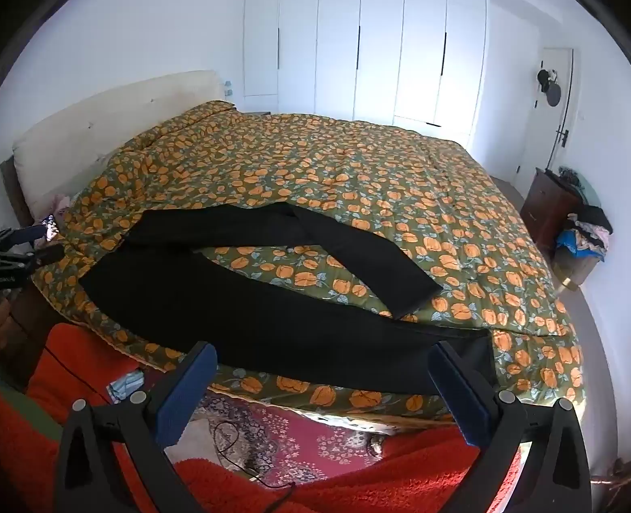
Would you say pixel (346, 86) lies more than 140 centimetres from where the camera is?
yes
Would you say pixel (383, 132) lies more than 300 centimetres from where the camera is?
no
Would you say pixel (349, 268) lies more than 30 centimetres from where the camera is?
yes
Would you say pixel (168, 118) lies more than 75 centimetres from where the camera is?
yes
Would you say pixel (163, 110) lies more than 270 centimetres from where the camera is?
no
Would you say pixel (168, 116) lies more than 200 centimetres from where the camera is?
no
